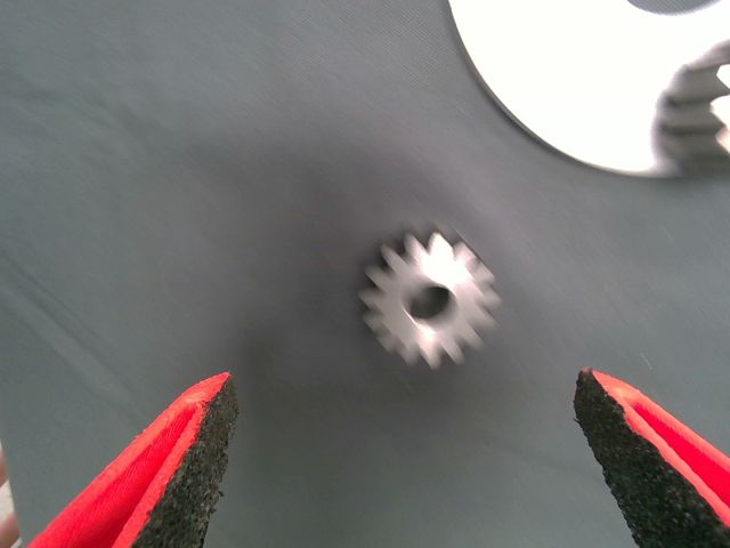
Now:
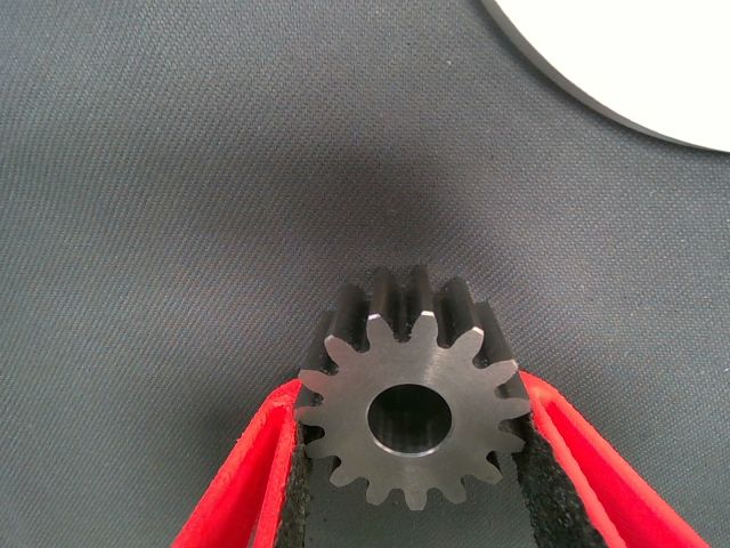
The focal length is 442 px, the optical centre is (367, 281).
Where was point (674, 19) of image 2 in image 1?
[574, 96]
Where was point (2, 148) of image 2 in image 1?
[183, 138]
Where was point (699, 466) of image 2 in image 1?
[597, 363]
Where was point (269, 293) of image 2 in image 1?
[338, 238]
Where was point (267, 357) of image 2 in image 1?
[332, 280]
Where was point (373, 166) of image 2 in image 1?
[409, 163]
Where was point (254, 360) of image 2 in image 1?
[323, 282]
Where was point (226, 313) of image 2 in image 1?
[309, 250]
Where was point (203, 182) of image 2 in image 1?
[306, 166]
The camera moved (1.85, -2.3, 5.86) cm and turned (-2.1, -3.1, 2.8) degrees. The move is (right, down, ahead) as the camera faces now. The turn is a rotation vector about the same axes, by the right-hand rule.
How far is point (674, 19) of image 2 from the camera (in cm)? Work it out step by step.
In image 1: (574, 96)
Lens distortion: small
Without the rotation = (574, 96) rotated by (2.1, 3.1, -2.8) degrees = (598, 60)
Shift in x = 598 − 674 = -76 px
Pixels from centre = 598 − 367 = 231 px
Depth = (focal length × move right − pixels from centre × move ahead) / shift = (442 × 1.85 − 231 × 5.86) / (-76) = (817.7 − 1353.66) / (-76) = -535.96 / (-76) = 7.1 cm
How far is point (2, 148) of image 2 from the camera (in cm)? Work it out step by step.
In image 1: (183, 138)
Lens distortion: small
Without the rotation = (183, 138) rotated by (2.1, 3.1, -2.8) degrees = (201, 132)
Shift in x = 201 − 2 = 199 px
Pixels from centre = 201 − 367 = -166 px
Depth = (focal length × move right − pixels from centre × move ahead) / shift = (442 × 1.85 − (-166) × 5.86) / 199 = (817.7 − (-972.76)) / 199 = 1790.46 / 199 = 9.0 cm
